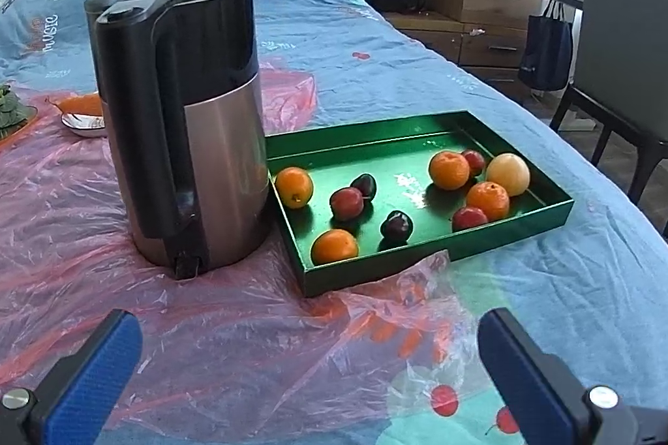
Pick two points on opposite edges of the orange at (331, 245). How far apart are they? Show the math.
Real size ~ 3.8 cm
Edge pixels: (310, 252), (355, 239)
Size in pixels = sqrt((355 - 310)**2 + (252 - 239)**2) = 47 px
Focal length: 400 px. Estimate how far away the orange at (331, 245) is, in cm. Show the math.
Distance from the camera = focal length * real size / size in pixels = 400 * 3.8 / 47 = 32.3 cm
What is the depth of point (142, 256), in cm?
35.0
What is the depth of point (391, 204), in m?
0.404
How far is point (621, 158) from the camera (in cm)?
148.2
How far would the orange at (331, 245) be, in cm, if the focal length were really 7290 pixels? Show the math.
Distance from the camera = focal length * real size / size in pixels = 7290 * 3.8 / 47 = 589.4 cm
